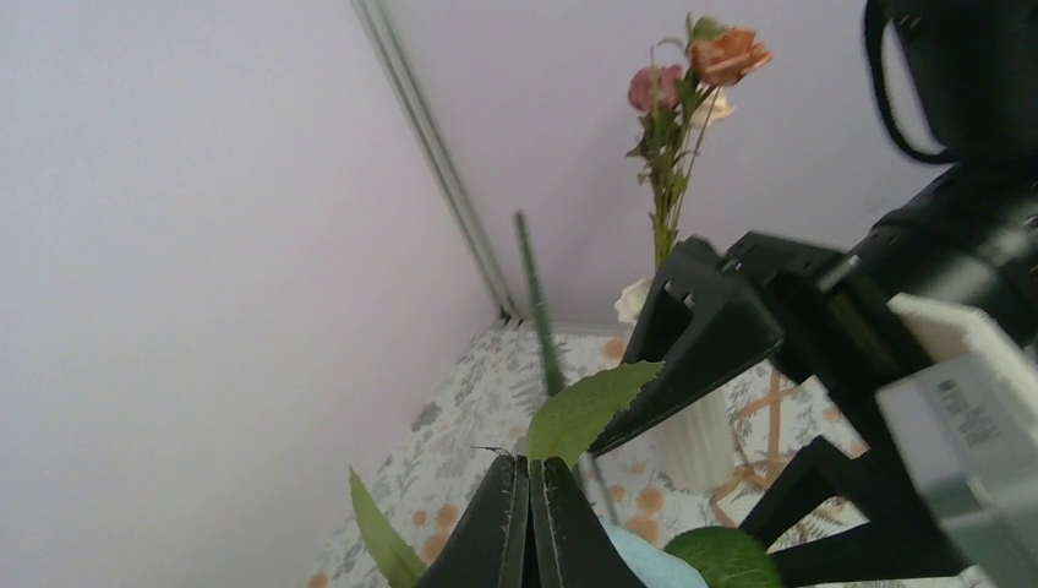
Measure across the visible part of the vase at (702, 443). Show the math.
Physical size ≈ 7.9 cm
Edge pixels: (657, 456), (733, 435)
Apparent size = √((733 - 657)² + (456 - 435)²) = 79 px
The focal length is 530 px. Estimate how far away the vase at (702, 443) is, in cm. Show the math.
Distance from the camera = focal length · physical size / apparent size = 530 · 7.9 / 79 = 53.0 cm
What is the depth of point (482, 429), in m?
0.752
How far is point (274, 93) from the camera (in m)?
0.607
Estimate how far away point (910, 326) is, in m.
0.153
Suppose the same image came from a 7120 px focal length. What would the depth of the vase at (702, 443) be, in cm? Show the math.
Distance from the camera = focal length · physical size / apparent size = 7120 · 7.9 / 79 = 712.0 cm
